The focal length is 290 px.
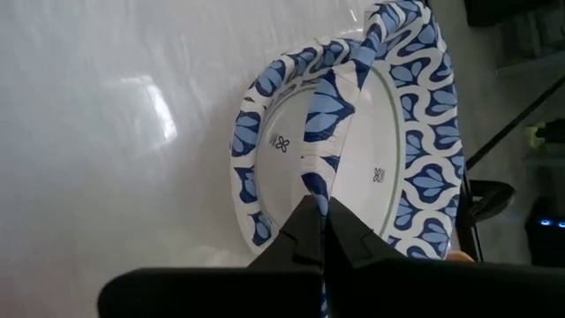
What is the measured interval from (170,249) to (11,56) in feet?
0.448

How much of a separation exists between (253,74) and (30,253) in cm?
18.1

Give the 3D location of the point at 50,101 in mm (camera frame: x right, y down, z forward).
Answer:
(-127, -33, 153)

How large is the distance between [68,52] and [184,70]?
0.065 metres

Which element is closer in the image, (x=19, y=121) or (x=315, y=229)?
(x=315, y=229)

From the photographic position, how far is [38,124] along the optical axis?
150 mm

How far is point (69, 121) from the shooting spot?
0.157 m

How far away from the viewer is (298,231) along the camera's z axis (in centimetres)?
7.3

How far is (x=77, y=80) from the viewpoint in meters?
0.160

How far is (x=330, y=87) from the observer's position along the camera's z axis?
0.347 ft

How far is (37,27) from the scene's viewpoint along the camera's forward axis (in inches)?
5.95

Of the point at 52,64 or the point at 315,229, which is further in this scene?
the point at 52,64

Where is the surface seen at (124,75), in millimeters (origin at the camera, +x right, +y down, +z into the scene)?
(-99, -53, 175)

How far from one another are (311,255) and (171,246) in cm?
15.2

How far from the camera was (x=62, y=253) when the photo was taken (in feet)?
0.502

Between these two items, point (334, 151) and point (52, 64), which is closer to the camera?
point (334, 151)

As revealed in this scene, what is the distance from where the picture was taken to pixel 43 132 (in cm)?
15.1
